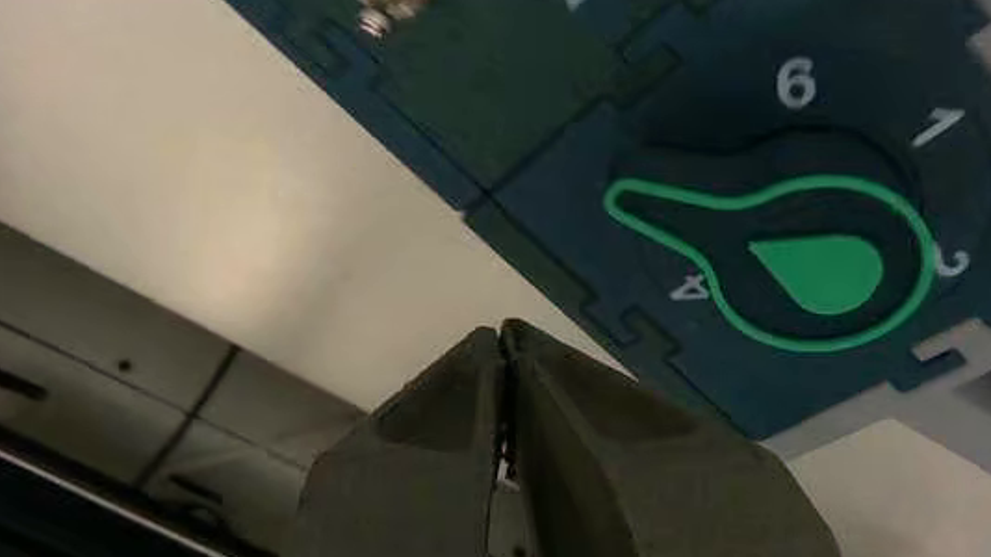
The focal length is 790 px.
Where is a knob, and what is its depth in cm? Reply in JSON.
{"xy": [791, 260], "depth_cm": 15.5}
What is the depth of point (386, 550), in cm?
7.0
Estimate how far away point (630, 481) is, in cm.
7.9
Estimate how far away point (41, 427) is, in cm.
51.8
